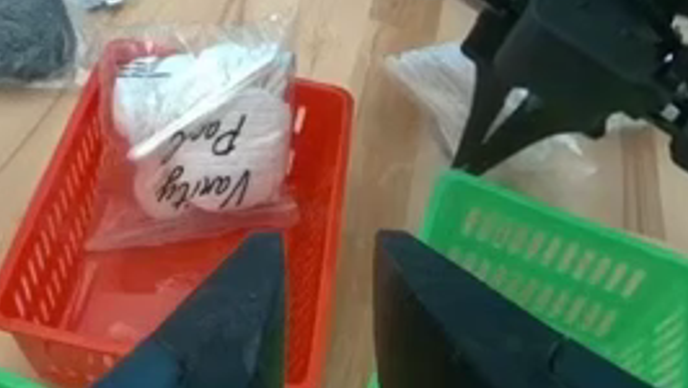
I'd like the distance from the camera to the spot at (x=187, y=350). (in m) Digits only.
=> 0.071
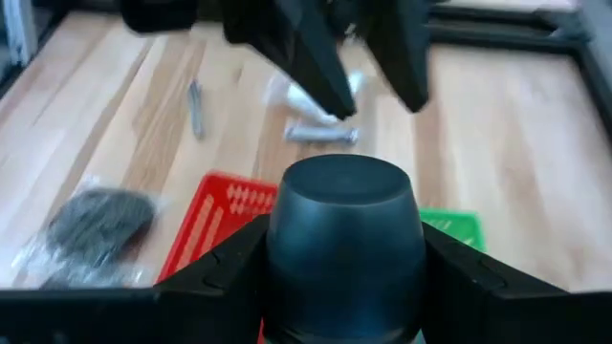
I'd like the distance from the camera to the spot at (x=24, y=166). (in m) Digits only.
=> 0.328
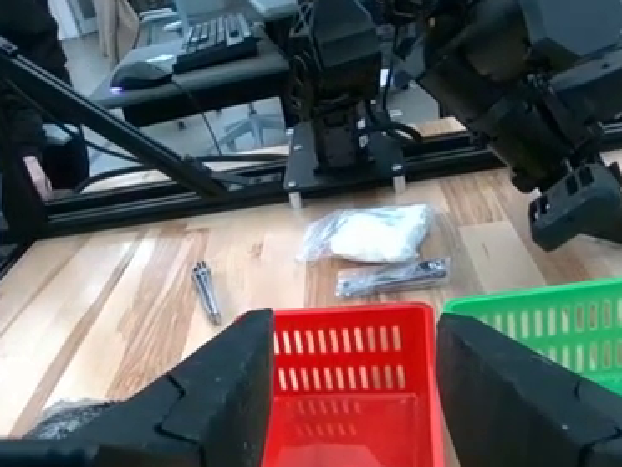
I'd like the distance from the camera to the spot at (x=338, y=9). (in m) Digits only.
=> 0.480
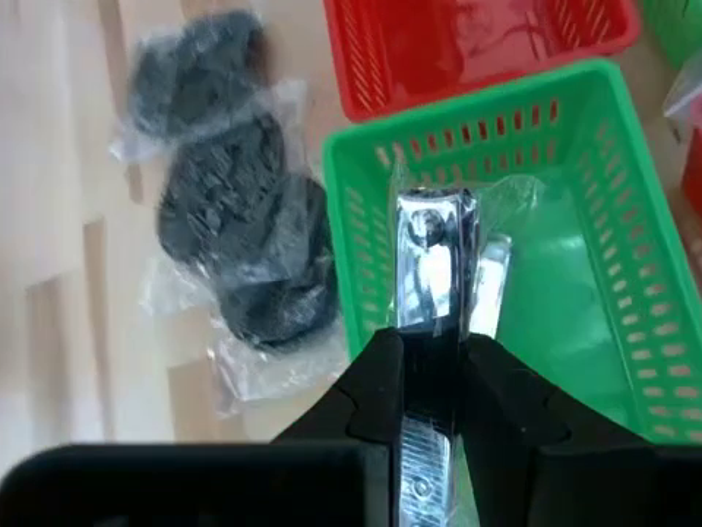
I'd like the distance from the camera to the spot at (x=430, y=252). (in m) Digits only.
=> 0.090
